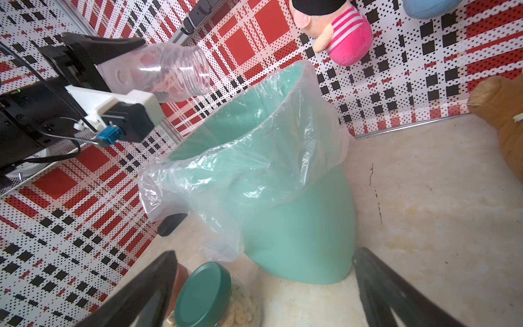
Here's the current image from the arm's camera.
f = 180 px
**Question:** Within 4 centimetres, is the end effector aimed at the bin near <297, 226>? Return a boolean.
**Answer:** false

**Question:** By how much should the gripper move forward to bring its tips level with the bin near <297, 226>? Report lengths in cm.
**Answer:** It's 9.0 centimetres.

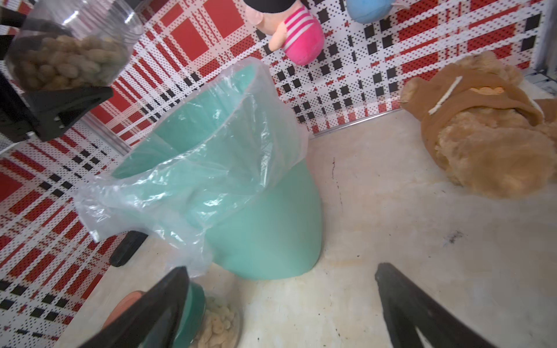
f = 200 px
**Question:** By how much should the gripper move forward to bring its tips level with the green-lidded jar near <196, 310>? Report lengths in cm.
**Answer:** It's 8.4 centimetres.

